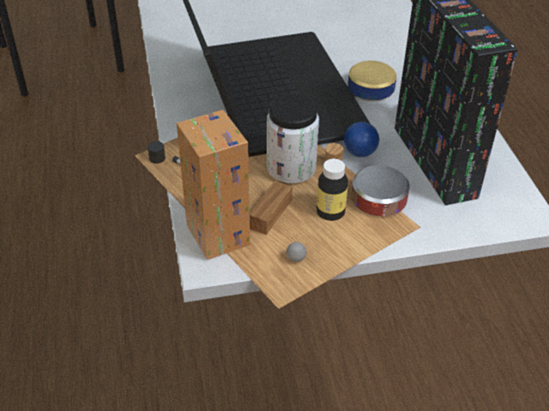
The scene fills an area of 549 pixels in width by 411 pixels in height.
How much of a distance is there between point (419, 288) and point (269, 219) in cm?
123.3

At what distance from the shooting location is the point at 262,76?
1384mm

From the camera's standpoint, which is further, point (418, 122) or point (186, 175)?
point (418, 122)

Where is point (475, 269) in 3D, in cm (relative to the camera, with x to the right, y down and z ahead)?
(60.0, 19.1, 229.0)

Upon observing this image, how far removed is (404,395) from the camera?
6.474 feet

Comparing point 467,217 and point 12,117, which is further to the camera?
point 12,117

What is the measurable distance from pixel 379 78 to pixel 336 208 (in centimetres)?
33.6

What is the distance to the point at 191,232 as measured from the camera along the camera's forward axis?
110.8 cm

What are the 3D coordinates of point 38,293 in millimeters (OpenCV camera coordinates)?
(-681, 253, 2211)

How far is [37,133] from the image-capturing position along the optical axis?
2751 millimetres

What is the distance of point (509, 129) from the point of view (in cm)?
278.5

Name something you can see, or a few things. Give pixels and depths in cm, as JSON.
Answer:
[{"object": "box", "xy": [453, 94], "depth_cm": 106.6}, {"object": "can", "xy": [380, 191], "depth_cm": 113.0}]

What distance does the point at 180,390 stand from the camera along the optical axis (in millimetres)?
1980

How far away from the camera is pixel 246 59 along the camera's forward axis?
4.674 feet

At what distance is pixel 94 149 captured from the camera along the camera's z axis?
268.6 cm

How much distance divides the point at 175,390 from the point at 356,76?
1.03m

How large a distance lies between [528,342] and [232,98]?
1219 mm

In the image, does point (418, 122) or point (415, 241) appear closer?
point (415, 241)
